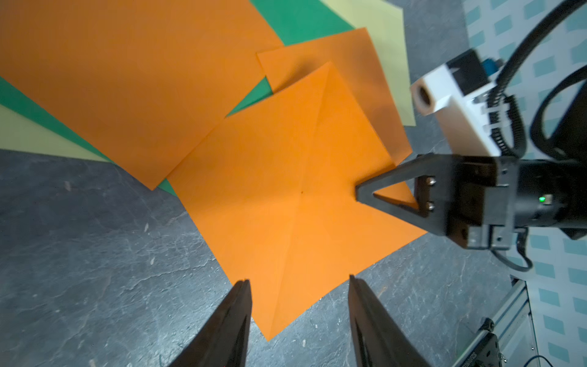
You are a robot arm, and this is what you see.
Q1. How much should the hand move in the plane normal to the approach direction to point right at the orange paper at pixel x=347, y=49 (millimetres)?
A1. 70 millimetres to the right, then 109 millimetres up.

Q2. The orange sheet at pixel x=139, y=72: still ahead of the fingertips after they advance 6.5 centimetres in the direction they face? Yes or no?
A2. Yes.

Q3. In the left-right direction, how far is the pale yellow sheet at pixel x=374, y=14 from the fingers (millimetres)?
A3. 119 millimetres to the right.

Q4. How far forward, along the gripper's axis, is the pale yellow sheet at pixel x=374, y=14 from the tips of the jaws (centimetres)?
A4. 32.4 centimetres.

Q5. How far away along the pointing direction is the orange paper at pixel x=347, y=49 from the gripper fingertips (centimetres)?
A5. 26.0 centimetres.

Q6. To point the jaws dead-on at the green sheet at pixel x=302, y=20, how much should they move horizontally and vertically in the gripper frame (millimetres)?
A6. 8 millimetres to the right, then 135 millimetres up.

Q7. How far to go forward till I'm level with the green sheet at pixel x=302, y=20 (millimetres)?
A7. 238 millimetres.

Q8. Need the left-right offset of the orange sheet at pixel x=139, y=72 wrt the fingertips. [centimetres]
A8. 12.5 centimetres to the left.

